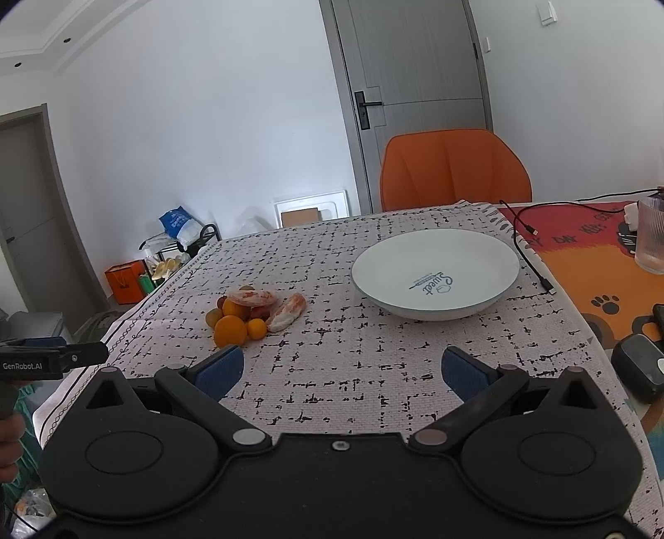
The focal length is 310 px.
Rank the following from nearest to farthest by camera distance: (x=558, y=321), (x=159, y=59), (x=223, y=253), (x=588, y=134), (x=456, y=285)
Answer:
1. (x=558, y=321)
2. (x=456, y=285)
3. (x=223, y=253)
4. (x=588, y=134)
5. (x=159, y=59)

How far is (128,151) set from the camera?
5.909 feet

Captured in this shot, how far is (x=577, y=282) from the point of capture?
1.063ft

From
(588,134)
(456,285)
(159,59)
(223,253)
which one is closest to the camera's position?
(456,285)

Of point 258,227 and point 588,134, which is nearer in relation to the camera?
point 588,134

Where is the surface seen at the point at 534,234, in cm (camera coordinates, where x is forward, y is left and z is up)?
(46.2, -33.6, 6.9)

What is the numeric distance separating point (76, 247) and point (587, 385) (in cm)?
308.2

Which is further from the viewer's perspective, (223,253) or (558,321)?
(223,253)

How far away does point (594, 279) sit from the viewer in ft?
1.04

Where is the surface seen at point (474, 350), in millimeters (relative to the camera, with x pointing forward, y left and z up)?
(269, -126, -72)

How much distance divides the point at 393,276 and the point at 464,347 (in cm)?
15.5

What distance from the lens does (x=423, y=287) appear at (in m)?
0.38

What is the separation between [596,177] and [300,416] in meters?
1.10

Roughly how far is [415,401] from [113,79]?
8.942ft

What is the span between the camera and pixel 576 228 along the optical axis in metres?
0.46

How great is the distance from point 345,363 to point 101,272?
117.16 inches

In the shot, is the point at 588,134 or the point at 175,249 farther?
the point at 175,249

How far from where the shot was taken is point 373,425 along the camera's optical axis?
0.22 m

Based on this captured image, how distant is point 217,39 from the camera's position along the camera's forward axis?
143.5cm

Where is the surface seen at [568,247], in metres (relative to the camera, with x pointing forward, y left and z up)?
(0.406, -0.371, 0.043)

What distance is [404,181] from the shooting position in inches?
33.02

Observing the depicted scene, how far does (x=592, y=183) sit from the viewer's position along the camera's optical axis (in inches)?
30.20

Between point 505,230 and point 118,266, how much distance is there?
278.3 cm
